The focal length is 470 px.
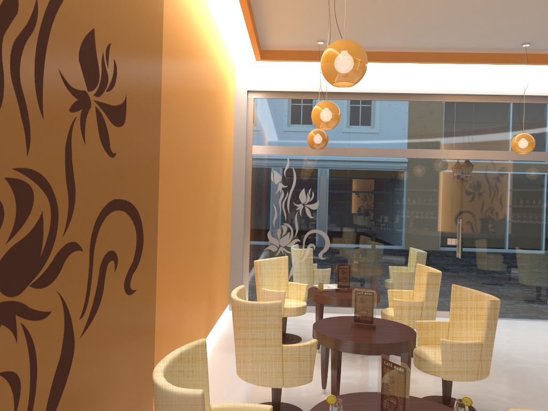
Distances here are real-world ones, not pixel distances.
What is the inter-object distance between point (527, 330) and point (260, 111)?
5.14 m

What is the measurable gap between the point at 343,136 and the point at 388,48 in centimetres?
147

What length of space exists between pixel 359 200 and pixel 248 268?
2.09 meters

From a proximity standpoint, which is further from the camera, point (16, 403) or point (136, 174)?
point (136, 174)

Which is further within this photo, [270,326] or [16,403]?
[270,326]

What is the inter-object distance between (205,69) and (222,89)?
1.19 metres

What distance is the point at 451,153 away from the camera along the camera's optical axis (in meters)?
7.45

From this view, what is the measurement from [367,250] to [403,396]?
5.41m

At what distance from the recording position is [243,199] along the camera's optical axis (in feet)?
24.7

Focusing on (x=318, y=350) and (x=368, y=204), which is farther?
(x=368, y=204)

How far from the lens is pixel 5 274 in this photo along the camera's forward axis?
1679 mm

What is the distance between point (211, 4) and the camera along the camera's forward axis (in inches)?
203

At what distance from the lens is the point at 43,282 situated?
194 cm

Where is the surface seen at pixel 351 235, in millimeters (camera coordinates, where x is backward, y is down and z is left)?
(-7537, 472, -1237)

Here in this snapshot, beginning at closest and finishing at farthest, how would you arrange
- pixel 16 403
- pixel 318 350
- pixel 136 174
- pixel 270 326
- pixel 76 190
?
pixel 16 403 → pixel 76 190 → pixel 136 174 → pixel 270 326 → pixel 318 350

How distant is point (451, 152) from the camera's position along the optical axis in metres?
7.45

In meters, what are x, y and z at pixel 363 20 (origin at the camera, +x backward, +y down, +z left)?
(-5.80, -2.27, -1.10)

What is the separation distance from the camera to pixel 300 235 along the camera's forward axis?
7.57 meters

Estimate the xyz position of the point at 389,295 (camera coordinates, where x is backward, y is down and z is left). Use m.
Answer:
(-5.97, 1.13, -1.46)

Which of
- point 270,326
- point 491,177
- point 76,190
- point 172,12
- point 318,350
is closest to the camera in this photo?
point 76,190

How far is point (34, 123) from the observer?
184 centimetres

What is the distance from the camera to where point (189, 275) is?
15.3 ft

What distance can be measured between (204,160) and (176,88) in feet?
4.54
